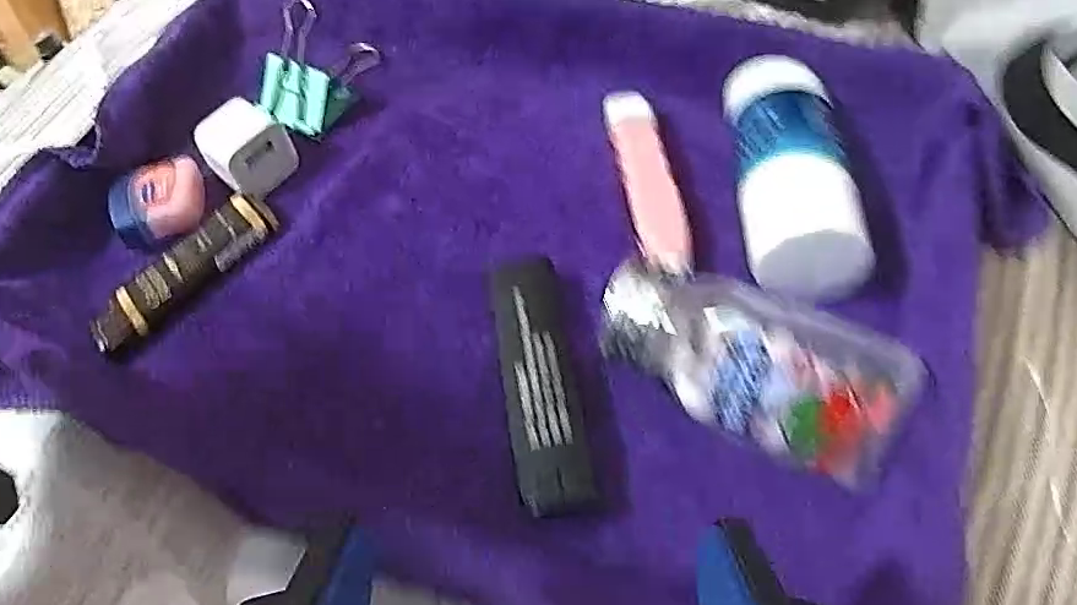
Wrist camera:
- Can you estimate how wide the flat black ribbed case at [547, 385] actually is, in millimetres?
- about 20 millimetres
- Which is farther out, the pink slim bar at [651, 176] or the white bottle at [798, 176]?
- the pink slim bar
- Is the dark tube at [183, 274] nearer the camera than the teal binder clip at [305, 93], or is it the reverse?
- the dark tube
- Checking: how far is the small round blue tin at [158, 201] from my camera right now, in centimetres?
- about 25.3 centimetres
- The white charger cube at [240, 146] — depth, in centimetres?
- about 25.2 centimetres
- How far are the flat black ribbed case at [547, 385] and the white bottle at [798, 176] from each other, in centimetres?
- about 9.2 centimetres
